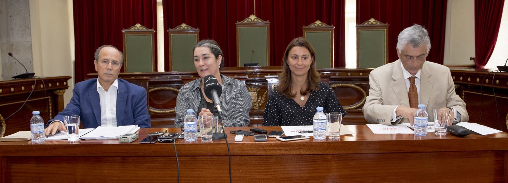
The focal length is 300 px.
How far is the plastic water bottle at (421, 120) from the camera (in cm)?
129.3
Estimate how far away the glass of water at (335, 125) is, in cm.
125.4
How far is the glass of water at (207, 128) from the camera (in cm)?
127.8
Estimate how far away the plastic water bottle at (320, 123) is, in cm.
124.5
